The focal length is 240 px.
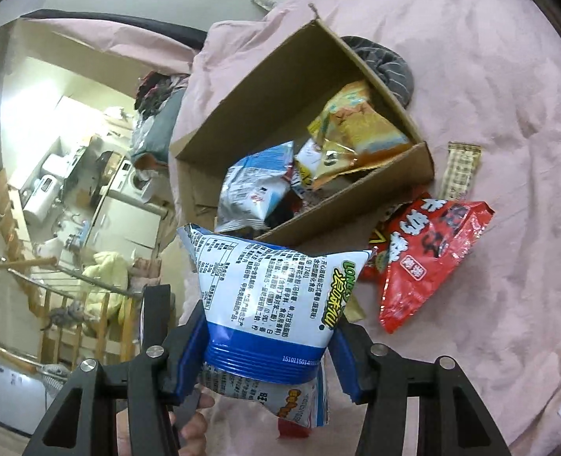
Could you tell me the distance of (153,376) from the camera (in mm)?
59

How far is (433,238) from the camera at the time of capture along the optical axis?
0.434 feet

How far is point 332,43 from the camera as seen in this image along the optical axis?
8.15 inches

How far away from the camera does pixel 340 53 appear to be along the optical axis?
0.22 m

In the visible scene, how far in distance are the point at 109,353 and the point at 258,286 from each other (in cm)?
193.9

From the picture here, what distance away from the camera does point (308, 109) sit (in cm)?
30.2

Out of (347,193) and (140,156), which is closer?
(347,193)

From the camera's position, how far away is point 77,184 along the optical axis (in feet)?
7.52

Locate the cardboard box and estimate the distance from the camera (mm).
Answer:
[359,202], 194 mm

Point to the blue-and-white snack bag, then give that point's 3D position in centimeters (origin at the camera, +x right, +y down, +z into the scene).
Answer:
[277,295], at (-0.1, 2.7, 9.4)

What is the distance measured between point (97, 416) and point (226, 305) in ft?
0.22

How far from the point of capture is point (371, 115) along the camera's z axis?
156 millimetres

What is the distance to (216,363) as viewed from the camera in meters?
0.09

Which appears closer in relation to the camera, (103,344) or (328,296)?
(328,296)

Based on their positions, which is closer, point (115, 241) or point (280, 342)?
point (280, 342)

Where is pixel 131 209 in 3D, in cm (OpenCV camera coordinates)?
(-170.0, -23.6, 240.2)

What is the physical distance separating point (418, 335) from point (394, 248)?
0.07 meters

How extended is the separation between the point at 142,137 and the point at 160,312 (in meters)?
0.91

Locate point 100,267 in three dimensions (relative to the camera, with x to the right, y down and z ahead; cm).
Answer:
(-166.0, 33.8, 175.6)
